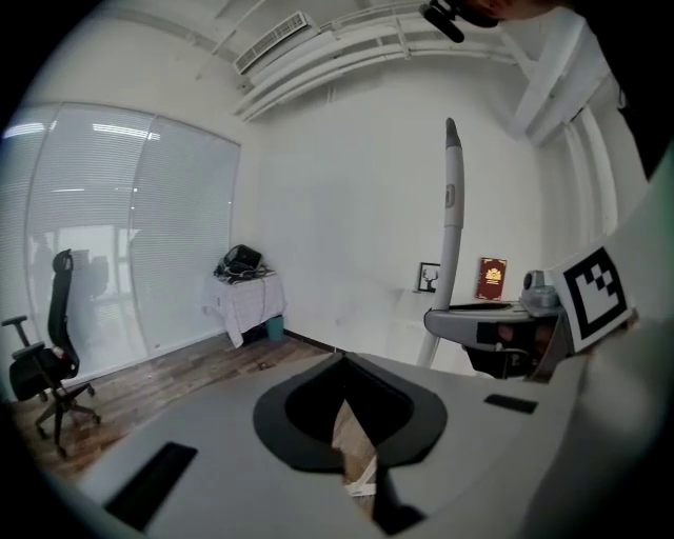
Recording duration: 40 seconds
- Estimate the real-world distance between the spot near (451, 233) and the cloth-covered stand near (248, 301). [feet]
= 5
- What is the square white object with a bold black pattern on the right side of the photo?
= It is a printed fiducial marker.
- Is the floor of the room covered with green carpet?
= No, it is not.
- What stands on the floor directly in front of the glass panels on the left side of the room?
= A black office chair stands in front of the glass panels.
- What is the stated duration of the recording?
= 40 seconds
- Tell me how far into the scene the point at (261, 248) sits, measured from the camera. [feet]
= 6
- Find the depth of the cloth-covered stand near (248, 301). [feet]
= 4
